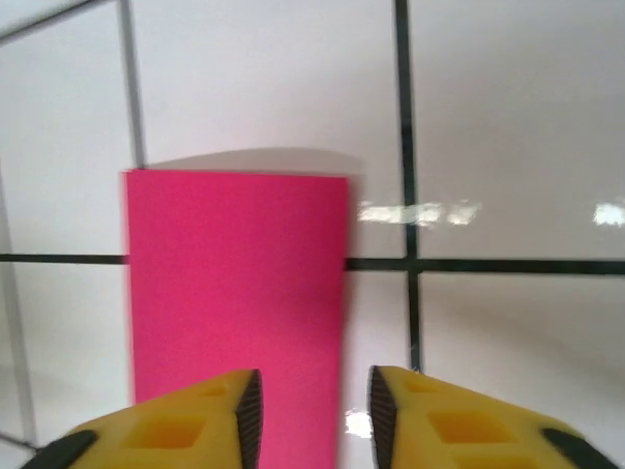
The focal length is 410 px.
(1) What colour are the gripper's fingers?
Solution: The fingers are yellow-orange with black tips.
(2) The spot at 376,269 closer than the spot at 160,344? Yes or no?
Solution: yes
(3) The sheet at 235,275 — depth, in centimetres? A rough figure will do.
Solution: approx. 14 cm
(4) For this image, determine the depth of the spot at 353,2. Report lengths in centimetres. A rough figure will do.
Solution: approx. 11 cm
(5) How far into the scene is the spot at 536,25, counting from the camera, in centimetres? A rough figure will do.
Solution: approx. 9 cm
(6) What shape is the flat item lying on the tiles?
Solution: It looks rectangular, with straight edges, though its lower end is out of view.
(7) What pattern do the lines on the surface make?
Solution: The dark lines form a grid between the tiles.
